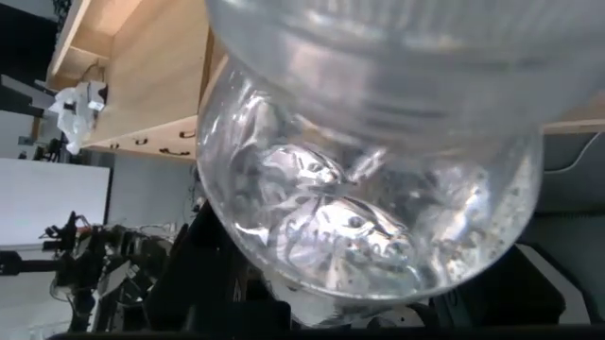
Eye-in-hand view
In this picture, how far from the camera is the surface at (118, 23)?
Options: 1.0 meters | 1.3 meters
Answer: 1.3 meters
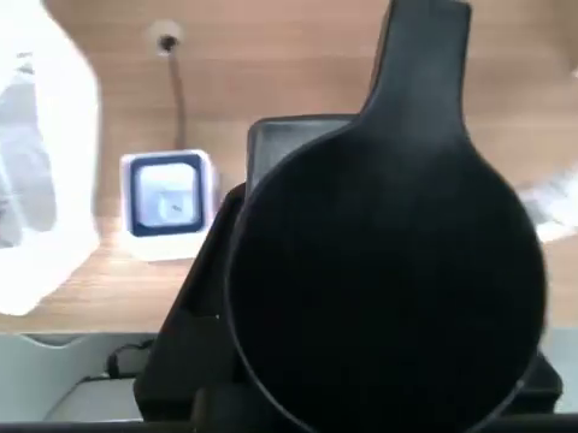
In this picture, how far from the camera is the surface at (571, 213)?
Options: 0.4 meters | 0.1 meters | 0.2 meters
Answer: 0.4 meters
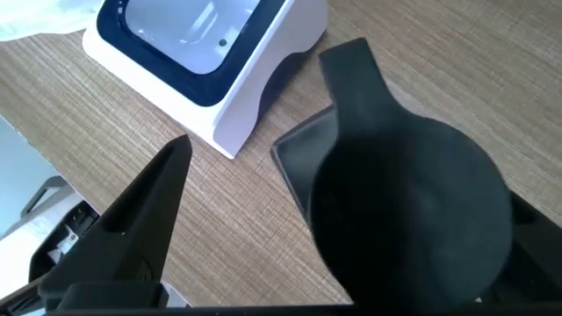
In this picture, how far from the camera is the surface at (53, 203)?
Options: 0.5 meters | 0.7 meters
Answer: 0.7 meters
